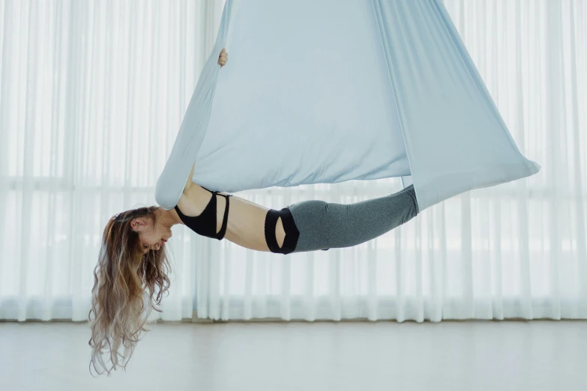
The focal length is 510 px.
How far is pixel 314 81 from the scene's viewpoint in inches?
100

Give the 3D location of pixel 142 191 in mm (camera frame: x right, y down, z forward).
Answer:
(-1218, -33, 4121)

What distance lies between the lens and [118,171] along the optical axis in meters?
4.15

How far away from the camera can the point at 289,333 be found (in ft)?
12.5

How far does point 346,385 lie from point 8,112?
338cm

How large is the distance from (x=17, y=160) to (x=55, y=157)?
30cm

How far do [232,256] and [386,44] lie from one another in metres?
2.43

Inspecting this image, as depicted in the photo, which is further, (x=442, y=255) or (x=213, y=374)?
(x=442, y=255)

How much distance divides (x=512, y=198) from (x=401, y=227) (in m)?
0.99

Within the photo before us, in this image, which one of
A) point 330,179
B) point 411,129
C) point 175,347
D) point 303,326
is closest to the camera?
point 411,129

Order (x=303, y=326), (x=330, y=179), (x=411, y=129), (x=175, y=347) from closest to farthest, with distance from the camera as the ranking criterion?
(x=411, y=129) → (x=330, y=179) → (x=175, y=347) → (x=303, y=326)

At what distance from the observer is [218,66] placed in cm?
211

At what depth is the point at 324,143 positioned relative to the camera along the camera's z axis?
2541mm

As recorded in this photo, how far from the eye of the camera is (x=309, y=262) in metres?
4.12

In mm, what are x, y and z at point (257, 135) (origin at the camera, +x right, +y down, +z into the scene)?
(-177, -296, 2514)

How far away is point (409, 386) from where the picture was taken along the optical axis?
8.95 ft

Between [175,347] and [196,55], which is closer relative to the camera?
[175,347]

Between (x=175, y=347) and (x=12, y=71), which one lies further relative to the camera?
(x=12, y=71)

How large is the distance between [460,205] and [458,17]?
1.56 m

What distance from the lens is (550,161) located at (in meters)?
4.31

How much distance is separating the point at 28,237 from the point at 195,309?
1.45 meters

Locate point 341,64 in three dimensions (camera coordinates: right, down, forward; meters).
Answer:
(0.24, -0.65, 2.53)

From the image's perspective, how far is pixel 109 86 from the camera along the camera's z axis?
4.11m
